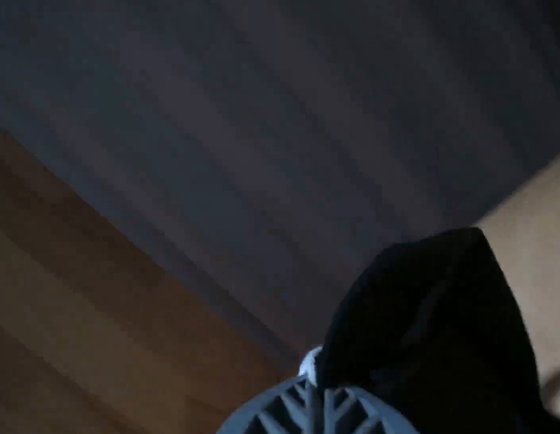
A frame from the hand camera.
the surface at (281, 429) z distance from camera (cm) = 8
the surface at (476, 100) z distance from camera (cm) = 83
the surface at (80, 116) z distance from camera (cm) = 88
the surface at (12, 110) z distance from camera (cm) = 88
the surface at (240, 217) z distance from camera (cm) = 94
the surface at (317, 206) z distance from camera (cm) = 92
